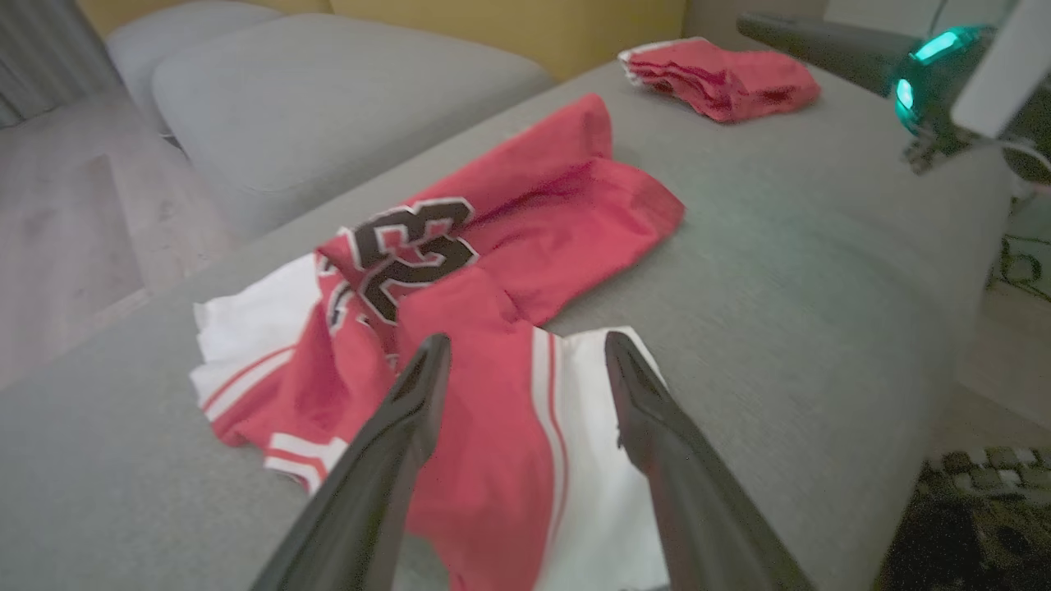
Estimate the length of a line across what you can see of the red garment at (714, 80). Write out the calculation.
Real span ≈ 21.1 cm
Edge pixels: (622, 63), (815, 99)
Span in the image = √((815 − 622)² + (99 − 63)²) = 196 px
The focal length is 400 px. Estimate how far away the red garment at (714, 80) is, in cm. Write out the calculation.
Depth = focal length × real span / span in the image = 400 × 21.1 / 196 = 43.1 cm
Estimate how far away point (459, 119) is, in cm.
62.3
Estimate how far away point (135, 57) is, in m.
1.22
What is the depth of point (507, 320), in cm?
23.1
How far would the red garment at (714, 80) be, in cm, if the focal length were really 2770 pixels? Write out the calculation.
Depth = focal length × real span / span in the image = 2770 × 21.1 / 196 = 298.2 cm
